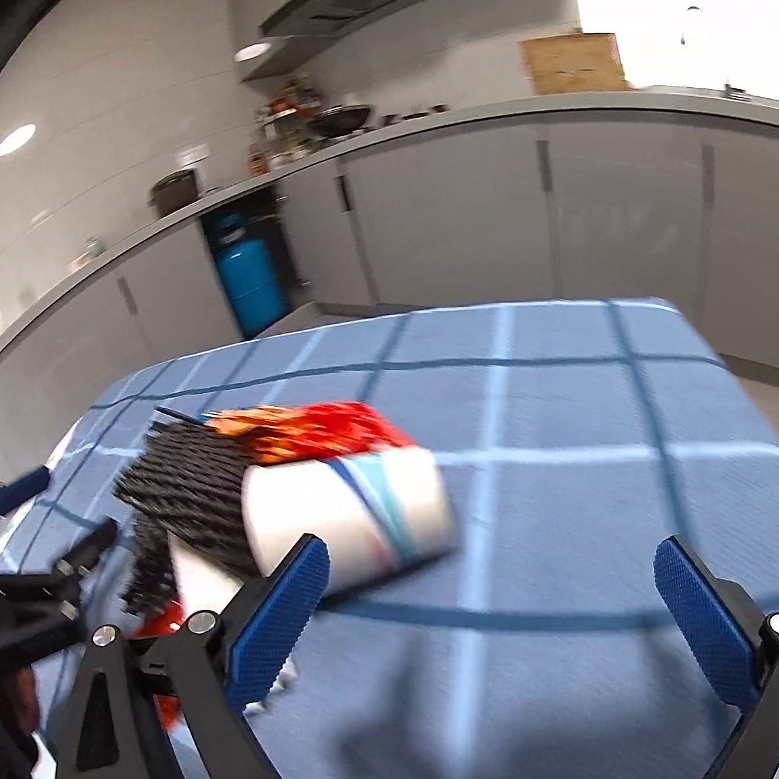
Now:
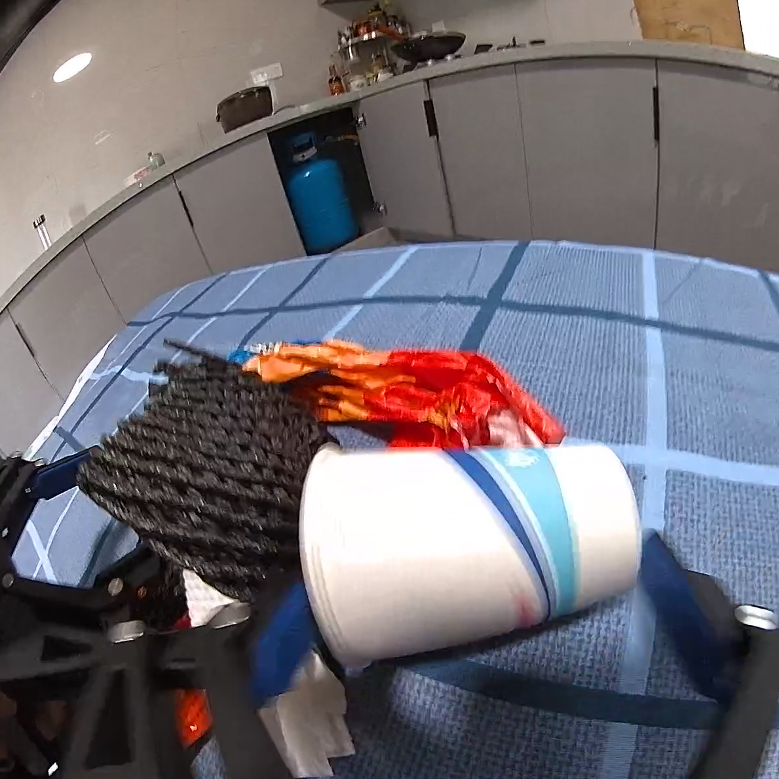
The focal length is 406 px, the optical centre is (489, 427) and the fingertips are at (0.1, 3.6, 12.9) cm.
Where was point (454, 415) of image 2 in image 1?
[345, 443]
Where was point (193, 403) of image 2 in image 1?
[178, 445]
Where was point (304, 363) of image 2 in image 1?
[247, 422]
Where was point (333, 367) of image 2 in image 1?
[266, 423]
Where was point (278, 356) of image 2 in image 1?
[227, 417]
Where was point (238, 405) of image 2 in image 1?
[207, 448]
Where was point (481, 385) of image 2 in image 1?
[360, 422]
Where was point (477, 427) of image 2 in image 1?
[360, 450]
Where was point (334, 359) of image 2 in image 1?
[266, 417]
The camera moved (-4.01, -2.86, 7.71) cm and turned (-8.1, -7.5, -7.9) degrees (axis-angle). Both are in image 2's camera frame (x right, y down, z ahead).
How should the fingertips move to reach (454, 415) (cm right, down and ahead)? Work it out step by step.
In image 1: (345, 443)
Lens distortion: too large to triangulate
Estimated depth ≈ 15.8 cm
Right of the camera = (x - centre x) × depth / focal length = (454 - 489) × 15.8 / 406 = -1.4 cm
Down from the camera = (y - centre y) × depth / focal length = (415 - 427) × 15.8 / 406 = -0.5 cm
From the fingertips = (right, down, depth) - fingertips = (-1.4, -0.5, 15.8) - (0.1, 3.6, 12.9) = (-1.5, -4.1, 2.9) cm
Between the fingers? no
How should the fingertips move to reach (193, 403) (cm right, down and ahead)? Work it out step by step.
In image 1: (178, 445)
Lens distortion: too large to triangulate
Estimated depth ≈ 11.3 cm
Right of the camera ≈ -10.3 cm
Down from the camera ≈ -0.8 cm
From the fingertips = (right, down, depth) - fingertips = (-10.3, -0.8, 11.3) - (0.1, 3.6, 12.9) = (-10.4, -4.4, -1.6) cm
Between the fingers? no
